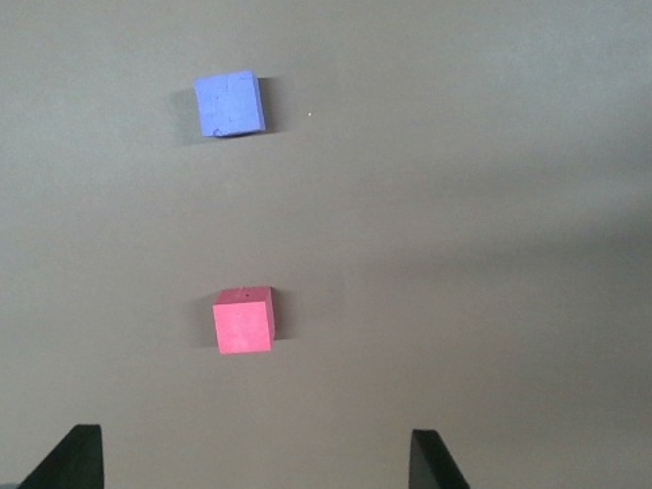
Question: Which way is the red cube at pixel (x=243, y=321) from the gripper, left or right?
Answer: left

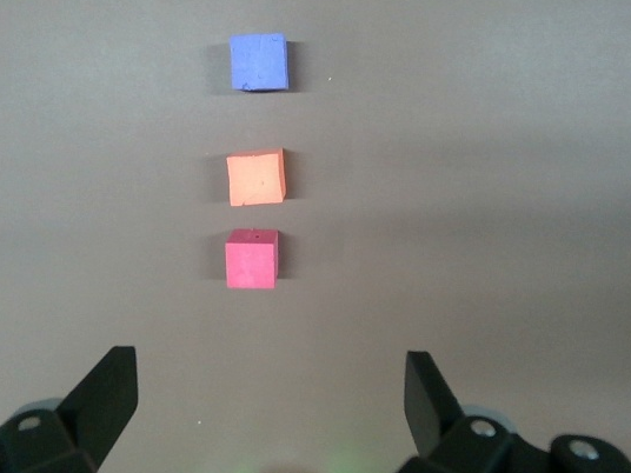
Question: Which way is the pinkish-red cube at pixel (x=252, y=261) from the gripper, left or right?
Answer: left

